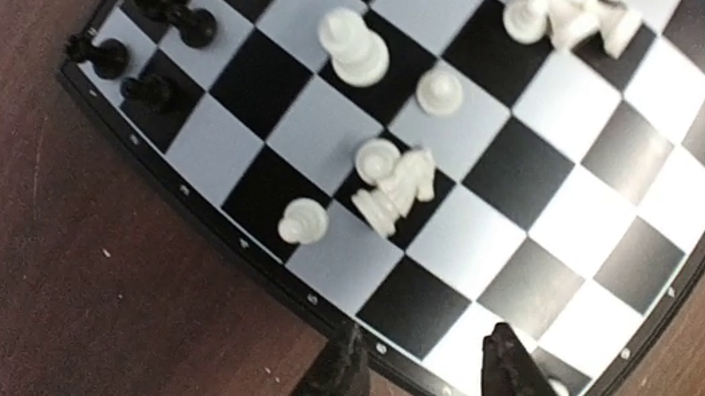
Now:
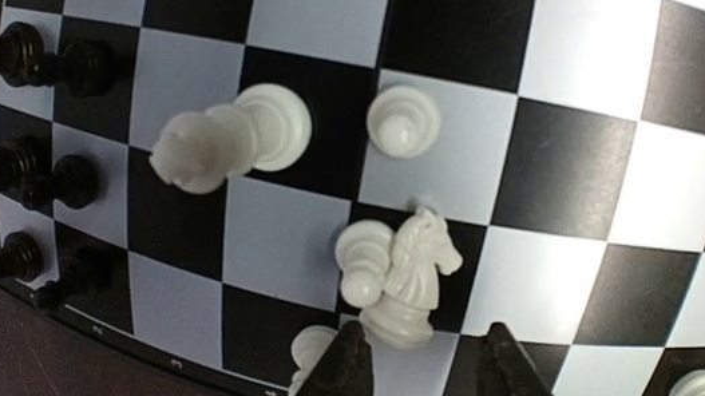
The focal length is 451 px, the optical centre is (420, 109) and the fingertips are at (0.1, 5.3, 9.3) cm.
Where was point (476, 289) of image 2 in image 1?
[429, 225]
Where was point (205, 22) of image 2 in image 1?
out of view
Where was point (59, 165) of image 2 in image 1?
[196, 12]
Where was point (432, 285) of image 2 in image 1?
[409, 200]
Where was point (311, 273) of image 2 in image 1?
[330, 162]
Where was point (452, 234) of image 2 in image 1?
[435, 175]
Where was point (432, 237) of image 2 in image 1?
[424, 168]
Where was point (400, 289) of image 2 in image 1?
[390, 190]
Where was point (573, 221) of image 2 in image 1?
[511, 207]
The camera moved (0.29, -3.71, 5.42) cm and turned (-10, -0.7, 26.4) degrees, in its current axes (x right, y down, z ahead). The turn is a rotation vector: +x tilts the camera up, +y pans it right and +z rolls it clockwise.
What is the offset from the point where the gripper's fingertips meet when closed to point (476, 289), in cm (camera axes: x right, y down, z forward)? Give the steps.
In image 1: (429, 225)
Lens distortion: small
Without the rotation = (429, 225) rotated by (10, 0.7, -26.4) degrees = (466, 130)
Shift in y = 130 − 289 = -159 px
Pixels from centre = 130 − 109 = 21 px
Depth = (focal length × move down − pixels from centre × move ahead) ÷ shift = (451 × (-3.71) − 21 × 5.42) ÷ (-159) = (-1673.21 − 113.82) ÷ (-159) = -1787.03 ÷ (-159) = 11.2 cm
Right of the camera ≈ 1.5 cm
Down from the camera ≈ 4.8 cm
Offset = (right, down, depth) − fingertips = (1.5, 4.8, 11.2) − (0.1, 5.3, 9.3) = (1.4, -0.5, 1.9) cm
Would the fingertips close on that exact spot? no
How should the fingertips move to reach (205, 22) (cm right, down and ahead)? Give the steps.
In image 1: out of view, so can't triangulate
Depth ≈ 10.0 cm
Right of the camera ≈ -5.2 cm
Down from the camera ≈ -2.1 cm
Offset = (right, down, depth) − fingertips = (-5.2, -2.1, 10.0) − (0.1, 5.3, 9.3) = (-5.3, -7.4, 0.7) cm
Would the fingertips close on that exact spot? no
